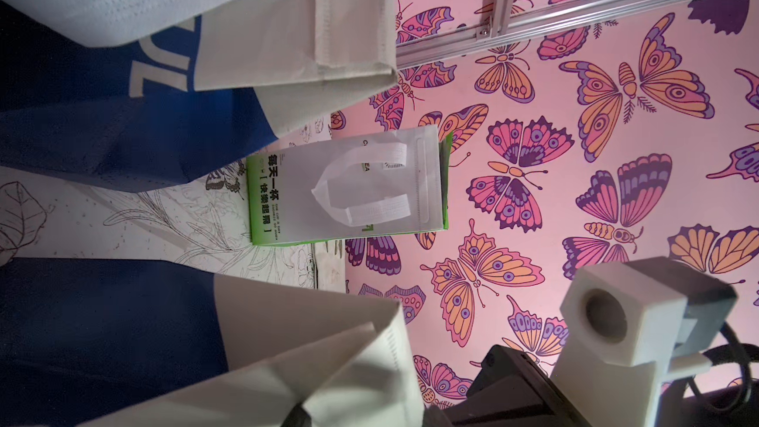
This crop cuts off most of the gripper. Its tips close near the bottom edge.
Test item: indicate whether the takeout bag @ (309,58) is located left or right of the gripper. Left.
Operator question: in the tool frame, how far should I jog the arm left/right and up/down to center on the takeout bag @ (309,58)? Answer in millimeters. Left by 25 mm, up by 101 mm.
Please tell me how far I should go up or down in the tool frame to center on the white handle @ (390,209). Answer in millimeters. Down by 24 mm.
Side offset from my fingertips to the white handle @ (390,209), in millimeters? Right by 25 mm.
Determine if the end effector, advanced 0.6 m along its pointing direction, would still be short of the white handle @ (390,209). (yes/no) No.
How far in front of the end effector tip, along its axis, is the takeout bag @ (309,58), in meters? 0.080 m.
